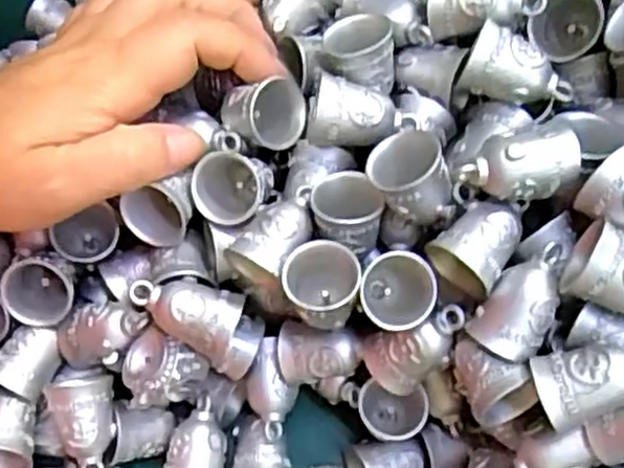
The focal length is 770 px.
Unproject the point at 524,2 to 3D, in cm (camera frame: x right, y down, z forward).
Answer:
(7.1, -7.7, 26.2)

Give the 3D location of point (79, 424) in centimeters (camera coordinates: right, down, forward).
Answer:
(-8.2, 6.7, 26.9)

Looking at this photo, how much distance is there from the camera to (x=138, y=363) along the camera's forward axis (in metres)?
0.272

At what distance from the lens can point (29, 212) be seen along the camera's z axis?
252mm

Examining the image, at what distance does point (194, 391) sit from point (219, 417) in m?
0.014

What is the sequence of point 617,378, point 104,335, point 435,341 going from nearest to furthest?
point 617,378 → point 435,341 → point 104,335

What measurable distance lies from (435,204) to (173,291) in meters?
0.092

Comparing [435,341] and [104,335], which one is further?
[104,335]

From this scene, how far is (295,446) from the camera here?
30.7 centimetres

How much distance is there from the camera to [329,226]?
0.829 feet

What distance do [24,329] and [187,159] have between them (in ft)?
0.289

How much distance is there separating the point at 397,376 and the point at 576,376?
0.060 m

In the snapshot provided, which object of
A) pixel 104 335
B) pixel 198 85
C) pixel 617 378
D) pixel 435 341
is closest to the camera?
pixel 617 378

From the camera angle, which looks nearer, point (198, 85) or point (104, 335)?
point (104, 335)

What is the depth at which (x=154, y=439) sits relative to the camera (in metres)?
0.288

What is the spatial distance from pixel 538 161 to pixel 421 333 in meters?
0.066

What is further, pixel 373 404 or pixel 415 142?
pixel 373 404

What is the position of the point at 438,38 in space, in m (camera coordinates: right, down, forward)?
(0.044, -0.069, 0.275)

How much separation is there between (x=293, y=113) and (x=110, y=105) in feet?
0.210

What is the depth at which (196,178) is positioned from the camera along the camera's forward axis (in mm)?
267

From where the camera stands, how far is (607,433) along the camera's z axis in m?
0.231

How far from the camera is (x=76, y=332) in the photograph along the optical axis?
280 mm

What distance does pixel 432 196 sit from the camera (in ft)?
0.801
